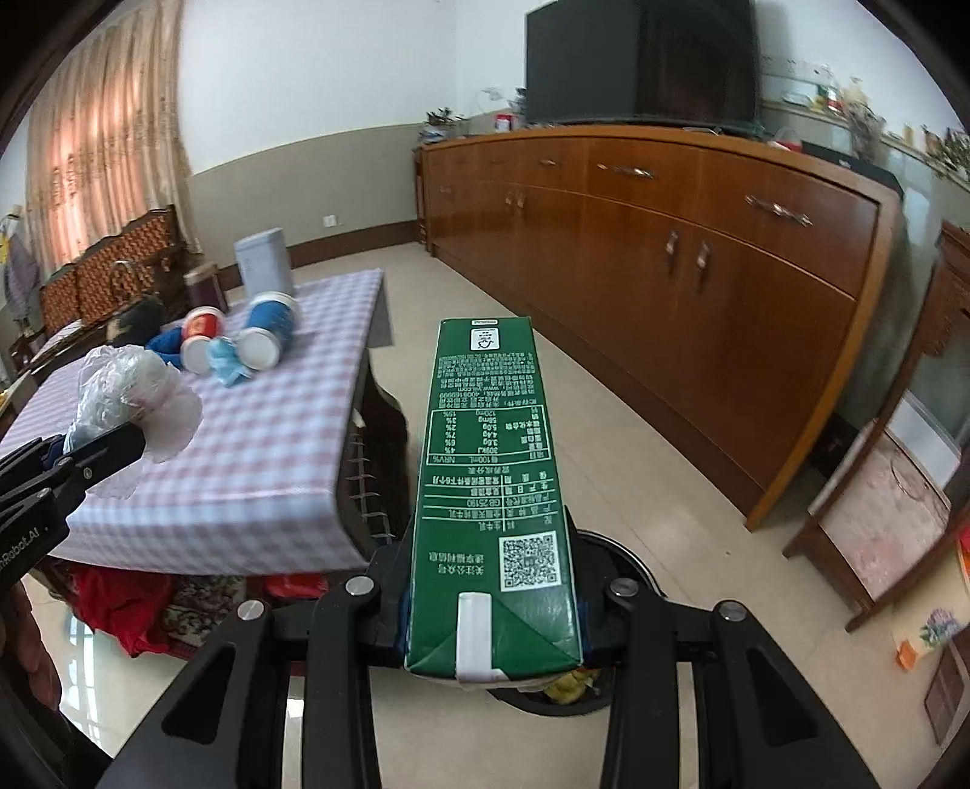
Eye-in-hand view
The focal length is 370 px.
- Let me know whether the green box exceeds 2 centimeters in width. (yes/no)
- yes
